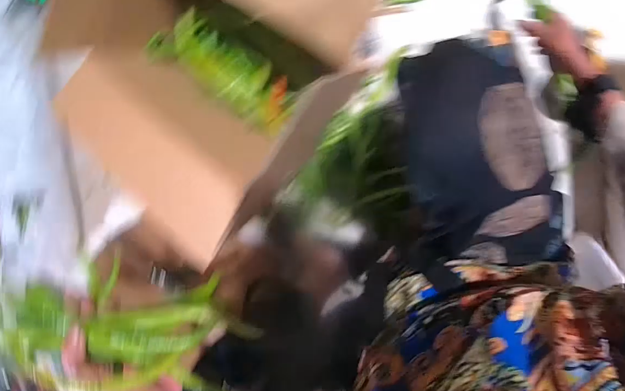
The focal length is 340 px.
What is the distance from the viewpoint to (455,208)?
230 millimetres

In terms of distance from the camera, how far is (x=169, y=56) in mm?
488

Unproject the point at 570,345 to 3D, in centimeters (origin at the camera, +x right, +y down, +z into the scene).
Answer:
(17.8, 11.0, 16.6)

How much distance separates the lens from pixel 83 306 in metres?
0.27

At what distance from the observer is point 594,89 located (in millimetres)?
285

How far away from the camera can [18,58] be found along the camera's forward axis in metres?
0.63

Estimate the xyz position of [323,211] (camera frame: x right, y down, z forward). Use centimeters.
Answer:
(2.3, 3.4, 71.2)

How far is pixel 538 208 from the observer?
0.22 meters

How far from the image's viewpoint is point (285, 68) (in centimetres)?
44.2

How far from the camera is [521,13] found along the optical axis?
45.2 centimetres

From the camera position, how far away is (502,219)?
0.23 metres

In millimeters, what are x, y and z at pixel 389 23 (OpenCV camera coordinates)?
(132, -290, 507)
